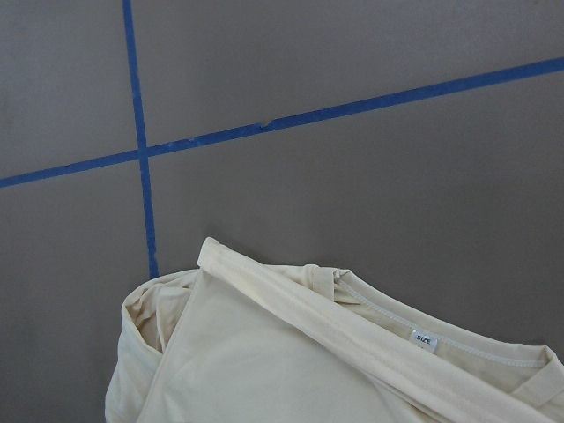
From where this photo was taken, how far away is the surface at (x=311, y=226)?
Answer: 0.353 m
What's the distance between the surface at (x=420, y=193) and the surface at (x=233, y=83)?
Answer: 0.196 m
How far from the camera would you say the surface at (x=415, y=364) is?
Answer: 0.304 m
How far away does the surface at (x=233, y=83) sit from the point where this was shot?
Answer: 0.379 m
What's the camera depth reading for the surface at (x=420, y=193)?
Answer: 0.331 m
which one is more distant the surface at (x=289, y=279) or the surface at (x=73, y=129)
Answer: The surface at (x=73, y=129)
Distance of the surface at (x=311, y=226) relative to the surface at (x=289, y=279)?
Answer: 0.050 m
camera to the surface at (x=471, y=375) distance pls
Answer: 0.296 m
